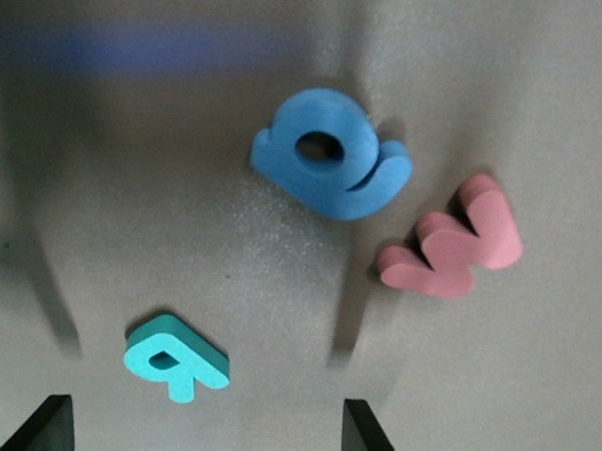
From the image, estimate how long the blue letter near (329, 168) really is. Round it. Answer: around 3 cm
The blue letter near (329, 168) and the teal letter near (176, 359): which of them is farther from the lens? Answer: the teal letter
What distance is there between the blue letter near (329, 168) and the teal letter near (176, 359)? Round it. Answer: around 8 cm
